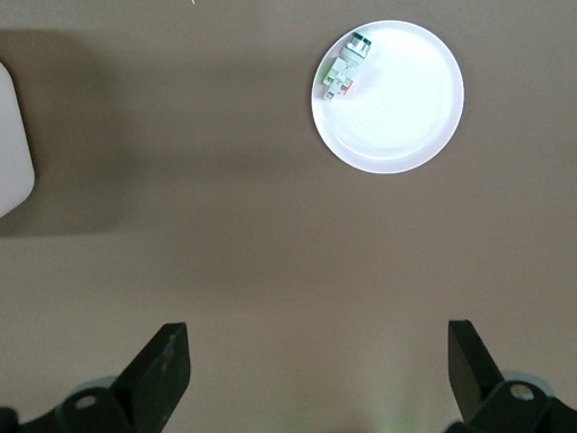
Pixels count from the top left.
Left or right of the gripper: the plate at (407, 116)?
Right, judging by the image.
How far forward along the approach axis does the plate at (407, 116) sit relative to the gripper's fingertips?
39.8 centimeters forward.
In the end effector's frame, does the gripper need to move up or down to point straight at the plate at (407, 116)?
Go up.
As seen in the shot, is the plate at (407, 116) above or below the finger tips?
The plate at (407, 116) appears above the finger tips in the shot.
